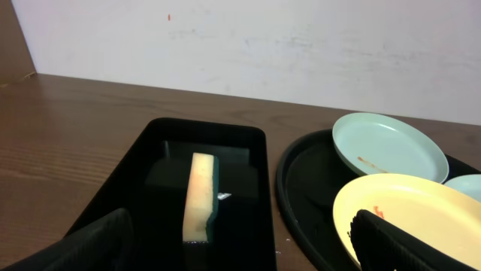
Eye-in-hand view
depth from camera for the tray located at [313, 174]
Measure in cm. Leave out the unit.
38.0
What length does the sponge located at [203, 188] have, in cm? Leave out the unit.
9.9
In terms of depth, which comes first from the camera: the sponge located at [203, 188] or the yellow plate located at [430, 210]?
sponge
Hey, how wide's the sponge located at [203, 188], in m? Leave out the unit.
0.032
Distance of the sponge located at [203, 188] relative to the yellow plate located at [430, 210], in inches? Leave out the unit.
11.1
